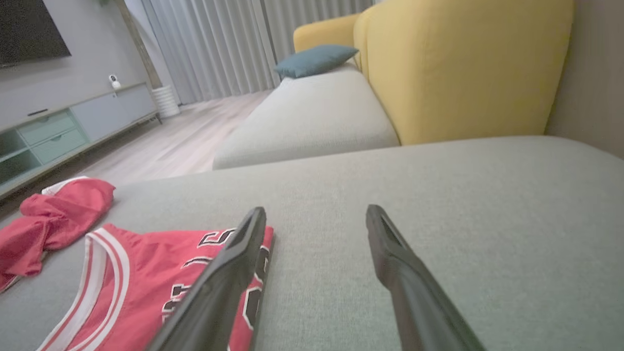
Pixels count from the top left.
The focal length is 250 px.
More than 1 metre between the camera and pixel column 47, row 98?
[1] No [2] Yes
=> [2]
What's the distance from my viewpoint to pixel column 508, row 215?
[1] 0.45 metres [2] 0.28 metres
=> [2]
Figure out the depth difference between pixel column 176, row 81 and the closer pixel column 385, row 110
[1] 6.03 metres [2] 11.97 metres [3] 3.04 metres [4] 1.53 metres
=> [3]
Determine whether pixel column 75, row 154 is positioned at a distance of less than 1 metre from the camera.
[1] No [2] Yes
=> [1]
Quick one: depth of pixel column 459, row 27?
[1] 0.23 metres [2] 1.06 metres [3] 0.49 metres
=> [3]
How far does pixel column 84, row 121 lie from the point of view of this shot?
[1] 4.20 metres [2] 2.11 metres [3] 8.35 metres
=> [2]
